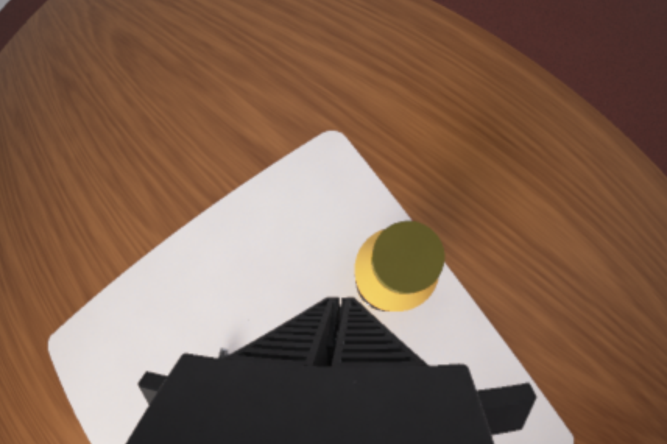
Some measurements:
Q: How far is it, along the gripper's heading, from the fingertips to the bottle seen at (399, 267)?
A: 24 mm
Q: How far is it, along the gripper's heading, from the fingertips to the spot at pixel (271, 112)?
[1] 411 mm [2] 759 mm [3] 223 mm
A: [3] 223 mm
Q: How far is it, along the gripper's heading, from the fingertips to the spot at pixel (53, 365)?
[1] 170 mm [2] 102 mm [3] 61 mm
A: [3] 61 mm
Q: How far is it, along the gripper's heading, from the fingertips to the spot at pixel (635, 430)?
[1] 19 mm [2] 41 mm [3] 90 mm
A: [2] 41 mm
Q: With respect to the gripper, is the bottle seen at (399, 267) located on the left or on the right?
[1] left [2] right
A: [2] right
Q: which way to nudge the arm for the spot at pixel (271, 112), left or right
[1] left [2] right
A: [1] left
